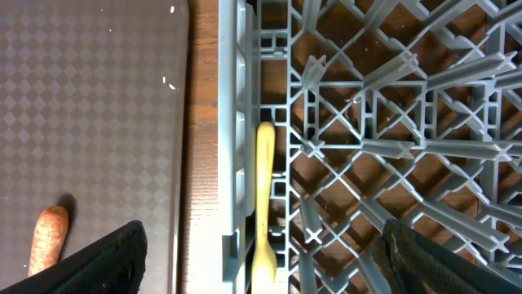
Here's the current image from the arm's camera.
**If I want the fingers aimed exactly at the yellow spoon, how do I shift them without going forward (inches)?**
0.2 in to the right and 4.5 in down should do it.

